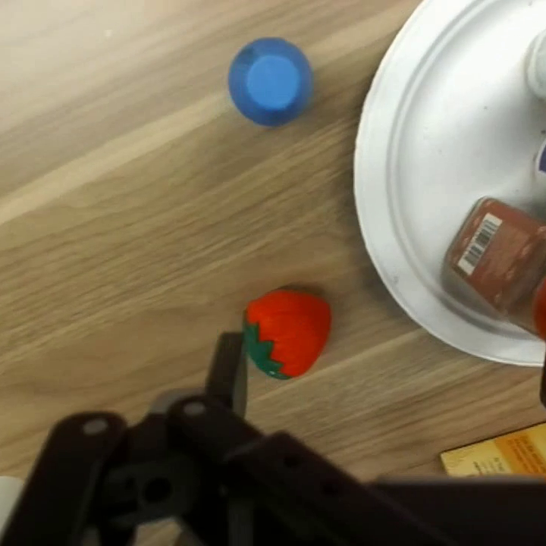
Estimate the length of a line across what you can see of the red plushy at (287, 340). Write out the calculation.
Physical size ≈ 4.6 cm
Endpoints: (287, 289), (287, 379)
Size in pixels = 379 − 289 = 90 px
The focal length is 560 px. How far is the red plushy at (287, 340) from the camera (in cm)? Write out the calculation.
Depth = focal length × physical size ÷ size in pixels = 560 × 4.6 ÷ 90 = 28.6 cm
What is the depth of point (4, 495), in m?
0.330
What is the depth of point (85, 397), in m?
0.327
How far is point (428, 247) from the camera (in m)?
0.298
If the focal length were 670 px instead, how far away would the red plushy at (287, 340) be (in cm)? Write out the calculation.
Depth = focal length × physical size ÷ size in pixels = 670 × 4.6 ÷ 90 = 34.2 cm
